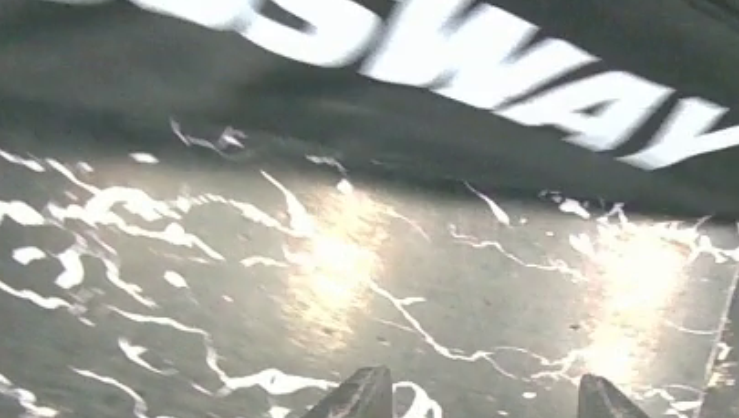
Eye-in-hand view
Question: Quick one: depth of the surface at (710,296)? Answer in a sentence.
Answer: The estimated depth of the surface at (710,296) from the camera is 36.8 cm.

Question: From the camera's point of view, is the surface at (291,172) more than 20 cm away?
Answer: yes

Question: What distance separates the surface at (497,316) from the camera? Answer in a sentence.
Answer: Measured from the camera, the surface at (497,316) is 37.4 cm away.

Question: Tell me the distance from the camera to the surface at (444,386). Answer in a sentence.
Answer: The distance from the camera to the surface at (444,386) is 37.0 cm.

Question: depth of the surface at (592,338)
Answer in a sentence.
Answer: The z-distance from the camera to the surface at (592,338) is 36.9 cm.

